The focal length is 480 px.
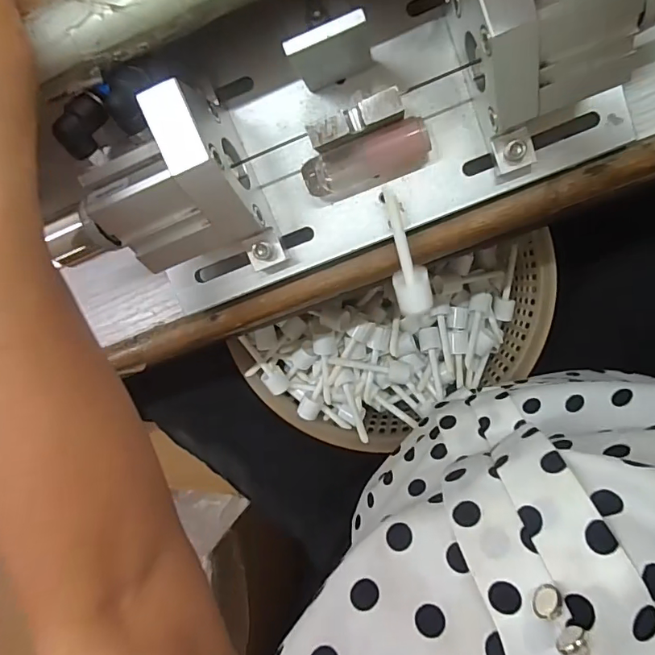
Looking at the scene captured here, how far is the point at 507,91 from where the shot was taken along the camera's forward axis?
0.202m

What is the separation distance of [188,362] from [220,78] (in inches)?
11.40

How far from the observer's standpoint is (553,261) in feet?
1.330

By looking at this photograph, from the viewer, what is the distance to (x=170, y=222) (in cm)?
24.3

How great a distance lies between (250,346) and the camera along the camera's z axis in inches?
18.03

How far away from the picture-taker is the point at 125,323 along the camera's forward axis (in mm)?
335

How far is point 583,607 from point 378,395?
316mm

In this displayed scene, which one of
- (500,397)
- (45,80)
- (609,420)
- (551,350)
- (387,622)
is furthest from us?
(551,350)

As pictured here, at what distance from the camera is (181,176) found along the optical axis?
8.42 inches

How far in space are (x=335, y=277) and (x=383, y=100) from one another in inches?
4.21

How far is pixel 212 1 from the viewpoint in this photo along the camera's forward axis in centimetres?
19.8

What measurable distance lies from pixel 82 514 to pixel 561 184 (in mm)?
282

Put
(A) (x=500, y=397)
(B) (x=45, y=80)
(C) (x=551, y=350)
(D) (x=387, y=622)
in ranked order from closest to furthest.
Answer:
(D) (x=387, y=622)
(B) (x=45, y=80)
(A) (x=500, y=397)
(C) (x=551, y=350)

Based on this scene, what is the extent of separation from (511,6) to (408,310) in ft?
0.518

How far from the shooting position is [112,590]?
21.5 cm

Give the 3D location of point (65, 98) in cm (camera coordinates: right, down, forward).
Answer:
(-11.5, -10.2, 21.5)

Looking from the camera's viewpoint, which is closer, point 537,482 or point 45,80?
point 537,482

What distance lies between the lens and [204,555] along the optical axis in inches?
23.99

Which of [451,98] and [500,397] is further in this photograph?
[500,397]

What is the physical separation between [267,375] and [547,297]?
26.9cm

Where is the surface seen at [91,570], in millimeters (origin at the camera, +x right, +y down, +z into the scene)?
(-96, 98, 210)

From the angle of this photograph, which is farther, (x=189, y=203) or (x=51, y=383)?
(x=189, y=203)

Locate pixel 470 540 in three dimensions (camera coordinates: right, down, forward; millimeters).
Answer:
(56, 81, 184)
